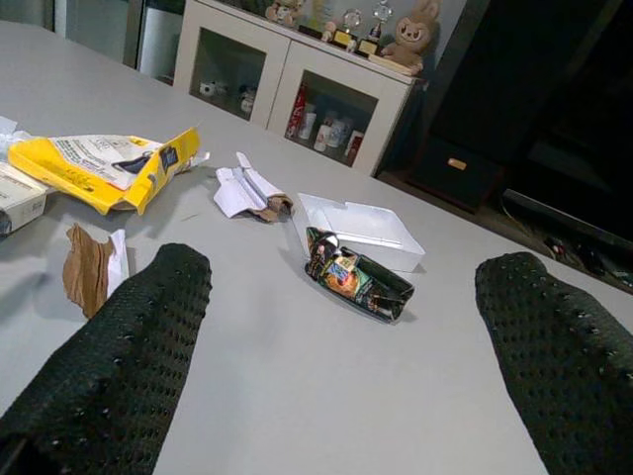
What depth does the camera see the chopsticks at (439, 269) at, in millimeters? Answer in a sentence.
No chopsticks in view, so I can't say.

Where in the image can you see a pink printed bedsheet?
I can't tell, because I don't see any pink printed bedsheet.

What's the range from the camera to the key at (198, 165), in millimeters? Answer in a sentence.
I don't see the key anywhere in the frame.

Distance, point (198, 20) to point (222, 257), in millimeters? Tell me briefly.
roughly 1062 millimeters

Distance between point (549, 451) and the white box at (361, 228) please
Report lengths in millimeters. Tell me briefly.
approx 402 millimeters

